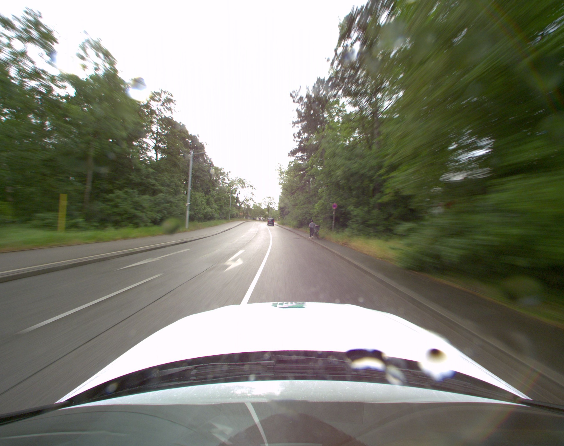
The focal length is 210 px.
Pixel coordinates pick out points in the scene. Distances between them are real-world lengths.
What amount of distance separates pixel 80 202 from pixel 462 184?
71.2 feet

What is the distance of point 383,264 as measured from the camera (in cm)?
689

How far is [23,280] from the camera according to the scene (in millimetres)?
5308

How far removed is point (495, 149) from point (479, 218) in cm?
120

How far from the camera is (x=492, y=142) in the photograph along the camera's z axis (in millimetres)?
4188

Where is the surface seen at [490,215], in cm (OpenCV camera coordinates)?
(384, -12, 396)

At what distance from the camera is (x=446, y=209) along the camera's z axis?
15.5 ft

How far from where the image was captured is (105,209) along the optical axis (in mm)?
16617

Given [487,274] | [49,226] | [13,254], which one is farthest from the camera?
[49,226]

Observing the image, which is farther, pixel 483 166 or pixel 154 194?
pixel 154 194

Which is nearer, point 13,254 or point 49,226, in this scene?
point 13,254

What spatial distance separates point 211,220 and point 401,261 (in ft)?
106

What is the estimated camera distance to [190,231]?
2197 cm

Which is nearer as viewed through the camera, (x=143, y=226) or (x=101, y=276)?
(x=101, y=276)

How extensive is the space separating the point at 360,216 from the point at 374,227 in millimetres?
1109

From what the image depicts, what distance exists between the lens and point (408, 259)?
609 cm

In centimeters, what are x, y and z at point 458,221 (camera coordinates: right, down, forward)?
(394, -1, 482)

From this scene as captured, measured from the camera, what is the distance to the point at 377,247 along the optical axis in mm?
8784

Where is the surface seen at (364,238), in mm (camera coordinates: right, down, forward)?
(3900, 800, 10495)

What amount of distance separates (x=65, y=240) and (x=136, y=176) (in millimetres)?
12391

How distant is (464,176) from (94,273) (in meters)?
10.3

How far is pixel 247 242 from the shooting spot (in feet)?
51.6

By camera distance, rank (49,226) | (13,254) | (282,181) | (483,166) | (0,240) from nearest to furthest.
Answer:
(483,166), (13,254), (0,240), (49,226), (282,181)
